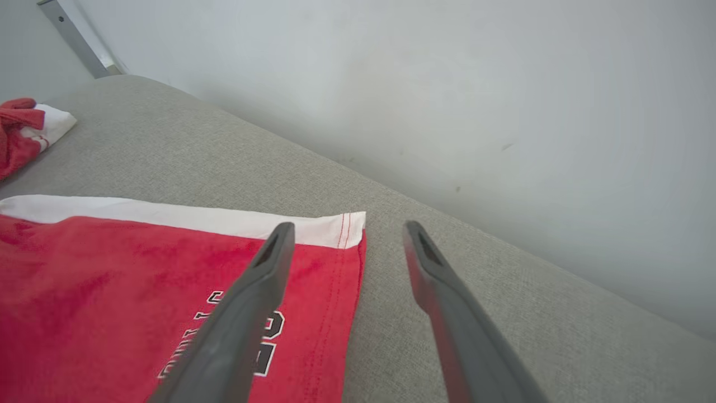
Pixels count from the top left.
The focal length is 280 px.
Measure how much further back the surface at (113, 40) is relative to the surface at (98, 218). Just about 19.4 inches.
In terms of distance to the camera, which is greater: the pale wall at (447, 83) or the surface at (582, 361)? The pale wall at (447, 83) is deeper.
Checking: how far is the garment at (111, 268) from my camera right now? About 7.0 inches.
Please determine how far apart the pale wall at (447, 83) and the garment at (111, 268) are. Estimated: 12.7 inches.
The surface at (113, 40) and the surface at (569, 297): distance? My estimate is 42.3 inches.
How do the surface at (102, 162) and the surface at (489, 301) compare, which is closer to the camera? The surface at (489, 301) is closer.
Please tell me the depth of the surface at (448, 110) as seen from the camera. 11.7 inches from the camera.
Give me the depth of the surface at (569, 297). 7.9 inches or so.
